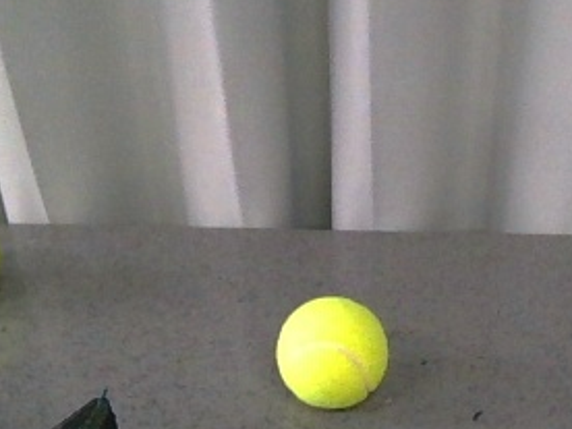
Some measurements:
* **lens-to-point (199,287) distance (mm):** 640
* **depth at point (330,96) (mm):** 673
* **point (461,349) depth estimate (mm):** 552
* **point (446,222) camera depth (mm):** 725
